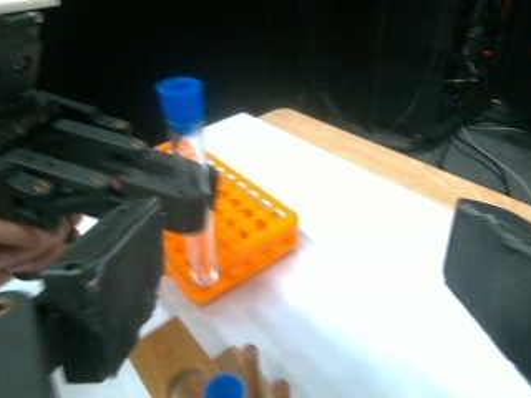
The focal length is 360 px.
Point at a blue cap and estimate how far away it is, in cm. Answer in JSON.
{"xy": [180, 90], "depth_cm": 14.2}
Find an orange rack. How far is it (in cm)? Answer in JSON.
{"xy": [254, 221], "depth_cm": 35.0}
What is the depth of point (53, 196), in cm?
14.4
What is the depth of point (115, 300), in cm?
7.4
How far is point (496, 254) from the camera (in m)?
0.073
